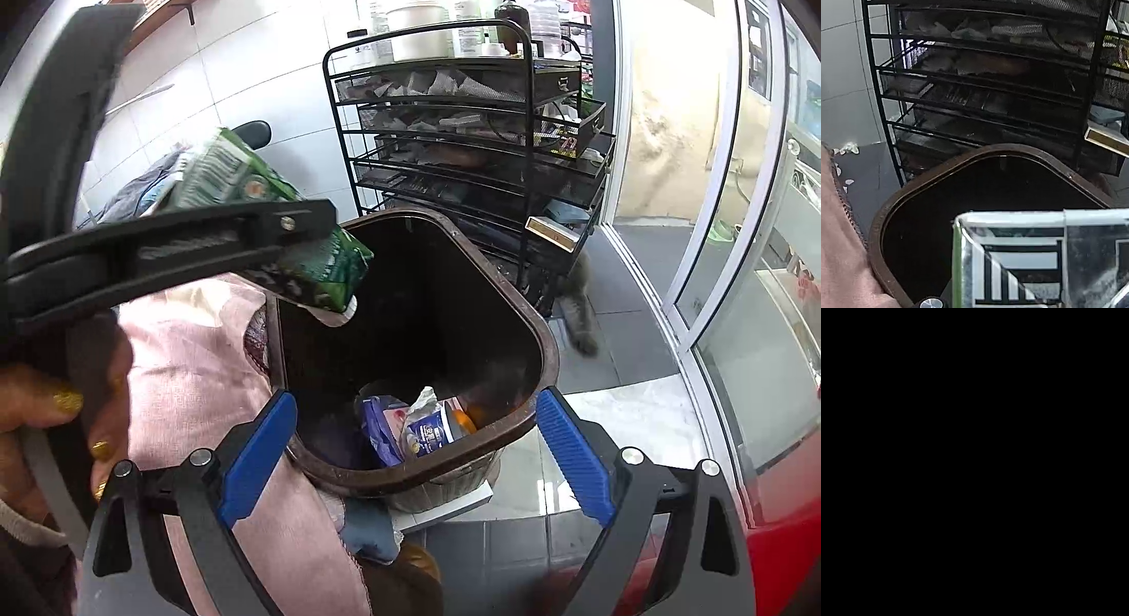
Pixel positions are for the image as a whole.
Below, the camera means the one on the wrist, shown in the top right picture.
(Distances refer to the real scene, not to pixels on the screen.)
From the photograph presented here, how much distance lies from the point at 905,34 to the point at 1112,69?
40.3 cm

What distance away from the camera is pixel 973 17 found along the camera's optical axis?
508mm

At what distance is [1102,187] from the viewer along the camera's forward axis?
1086 mm

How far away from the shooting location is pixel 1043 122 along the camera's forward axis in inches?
22.48

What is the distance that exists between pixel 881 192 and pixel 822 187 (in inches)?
36.67

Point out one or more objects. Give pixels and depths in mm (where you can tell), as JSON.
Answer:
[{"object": "black wire rack", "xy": [991, 53]}, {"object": "dark brown trash bin", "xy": [946, 194], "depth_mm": 326}]

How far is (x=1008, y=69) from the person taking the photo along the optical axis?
57.2cm

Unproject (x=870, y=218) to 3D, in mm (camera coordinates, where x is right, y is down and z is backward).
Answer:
(-405, 229, -1105)

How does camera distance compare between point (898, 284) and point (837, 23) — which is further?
point (837, 23)

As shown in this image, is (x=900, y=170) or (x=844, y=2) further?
(x=844, y=2)

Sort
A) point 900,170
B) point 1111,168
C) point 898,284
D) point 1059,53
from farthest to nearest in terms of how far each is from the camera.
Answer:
point 900,170 > point 1111,168 > point 1059,53 > point 898,284

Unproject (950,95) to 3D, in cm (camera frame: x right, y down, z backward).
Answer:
(-5.4, -12.3, -64.8)

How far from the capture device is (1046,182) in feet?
1.073

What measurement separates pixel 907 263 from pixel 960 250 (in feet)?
0.836

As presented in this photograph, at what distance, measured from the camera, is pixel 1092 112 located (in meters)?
0.642

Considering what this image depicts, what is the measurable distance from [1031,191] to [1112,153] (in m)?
0.281

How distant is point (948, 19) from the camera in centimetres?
53.6

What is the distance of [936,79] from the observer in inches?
24.26
